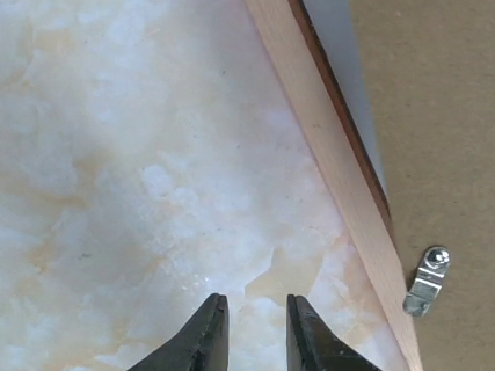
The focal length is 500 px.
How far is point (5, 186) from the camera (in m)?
0.242
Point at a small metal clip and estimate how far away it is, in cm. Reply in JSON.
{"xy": [434, 266], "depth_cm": 14.4}
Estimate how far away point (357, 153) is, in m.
0.232
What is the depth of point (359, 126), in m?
0.227
